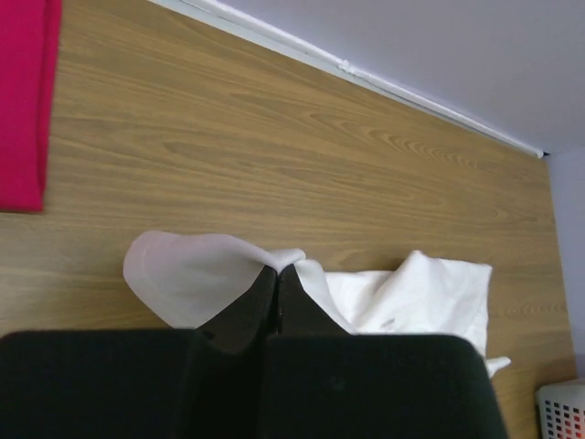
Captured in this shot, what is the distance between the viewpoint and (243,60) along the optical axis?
0.381 meters

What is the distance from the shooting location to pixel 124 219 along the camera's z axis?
0.963 feet

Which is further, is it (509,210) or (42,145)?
(509,210)

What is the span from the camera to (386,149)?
0.476 metres

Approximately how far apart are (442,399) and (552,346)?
76.3 centimetres

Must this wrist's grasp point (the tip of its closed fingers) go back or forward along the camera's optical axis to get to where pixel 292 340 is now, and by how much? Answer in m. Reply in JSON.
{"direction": "back", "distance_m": 0.116}

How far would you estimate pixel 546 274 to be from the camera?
2.136 feet

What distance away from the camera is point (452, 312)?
468 millimetres

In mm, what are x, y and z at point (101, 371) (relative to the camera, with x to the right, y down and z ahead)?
(-17, 13, 31)

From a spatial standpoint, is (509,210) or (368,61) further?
(509,210)

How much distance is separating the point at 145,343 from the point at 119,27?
1.210ft

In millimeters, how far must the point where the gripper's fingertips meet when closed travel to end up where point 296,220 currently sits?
234

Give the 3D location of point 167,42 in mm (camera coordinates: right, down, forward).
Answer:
(-122, -173, 339)

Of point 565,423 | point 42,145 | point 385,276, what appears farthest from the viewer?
point 565,423

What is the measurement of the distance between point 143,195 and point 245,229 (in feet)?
0.320

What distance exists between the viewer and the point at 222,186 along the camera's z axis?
0.344m

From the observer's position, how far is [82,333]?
0.110ft

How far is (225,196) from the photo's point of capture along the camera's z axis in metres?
0.344

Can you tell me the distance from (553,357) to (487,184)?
325 millimetres

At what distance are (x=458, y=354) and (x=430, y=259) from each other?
44.3cm

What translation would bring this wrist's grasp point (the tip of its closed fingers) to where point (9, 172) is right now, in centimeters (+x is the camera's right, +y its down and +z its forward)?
(-18.7, -5.4, 9.0)

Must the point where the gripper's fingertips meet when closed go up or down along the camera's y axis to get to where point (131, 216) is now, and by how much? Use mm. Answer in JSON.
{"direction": "up", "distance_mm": 25}

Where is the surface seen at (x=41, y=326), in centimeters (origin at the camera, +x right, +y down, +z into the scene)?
(-18.1, 7.3, 25.3)

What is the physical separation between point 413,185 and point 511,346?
308 mm

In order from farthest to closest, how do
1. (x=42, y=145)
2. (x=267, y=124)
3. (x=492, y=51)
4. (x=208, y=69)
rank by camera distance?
(x=492, y=51), (x=267, y=124), (x=208, y=69), (x=42, y=145)

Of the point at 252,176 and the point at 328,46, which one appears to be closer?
the point at 252,176

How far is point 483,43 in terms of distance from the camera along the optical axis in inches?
17.08
